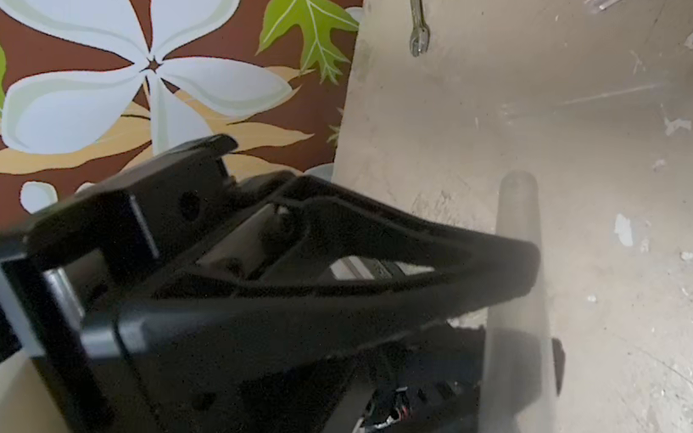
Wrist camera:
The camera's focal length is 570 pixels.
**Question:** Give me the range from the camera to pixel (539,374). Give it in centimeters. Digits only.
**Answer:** 11

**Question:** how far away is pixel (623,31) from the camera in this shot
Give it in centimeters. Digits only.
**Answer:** 28

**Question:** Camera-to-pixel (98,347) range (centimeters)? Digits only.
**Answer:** 13

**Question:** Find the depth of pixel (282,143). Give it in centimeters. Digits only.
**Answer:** 74

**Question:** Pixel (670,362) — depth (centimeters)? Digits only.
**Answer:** 25

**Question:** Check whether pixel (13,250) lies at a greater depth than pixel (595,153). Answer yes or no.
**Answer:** no

